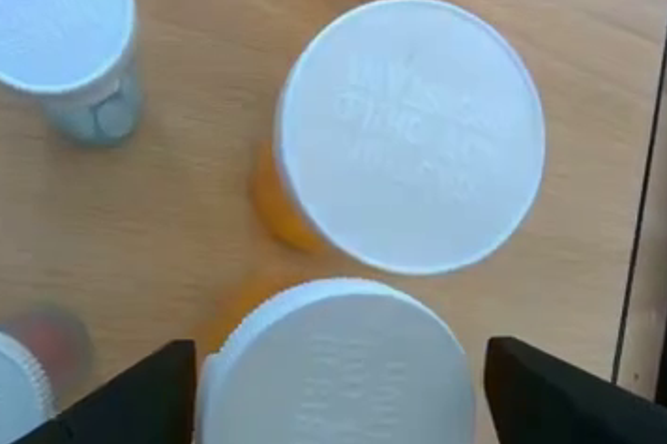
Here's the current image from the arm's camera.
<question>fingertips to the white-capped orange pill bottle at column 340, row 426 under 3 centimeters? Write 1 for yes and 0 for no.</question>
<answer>1</answer>
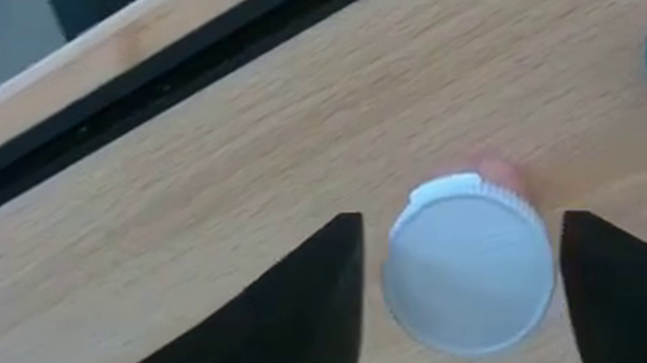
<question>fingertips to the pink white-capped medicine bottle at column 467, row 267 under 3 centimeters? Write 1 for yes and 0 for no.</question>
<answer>1</answer>
